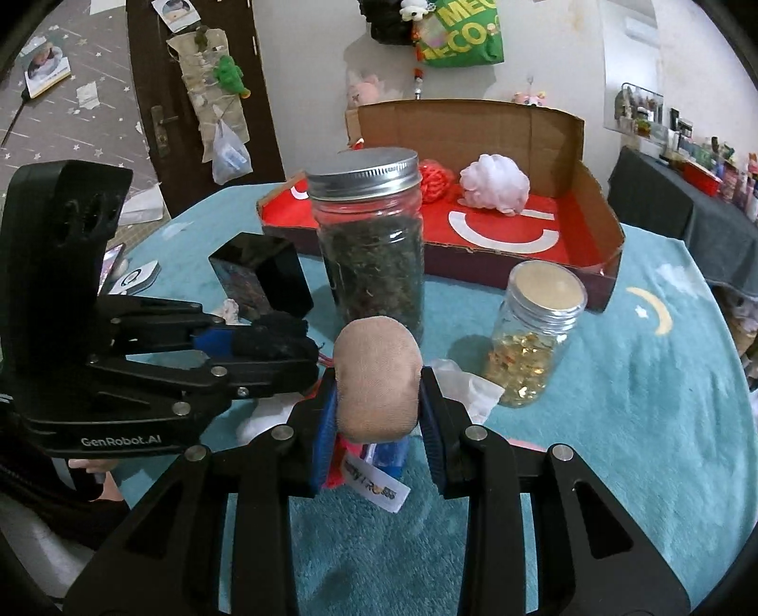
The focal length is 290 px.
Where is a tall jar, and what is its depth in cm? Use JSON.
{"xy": [364, 195], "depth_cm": 11.8}
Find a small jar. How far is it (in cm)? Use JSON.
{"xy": [543, 304], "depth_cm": 11.1}
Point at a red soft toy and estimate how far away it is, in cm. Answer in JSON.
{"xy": [438, 178], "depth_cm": 34.5}
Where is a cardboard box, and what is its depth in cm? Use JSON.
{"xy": [569, 225], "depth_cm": 29.1}
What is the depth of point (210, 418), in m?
0.089
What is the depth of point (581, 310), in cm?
10.9
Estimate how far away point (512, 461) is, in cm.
6.2
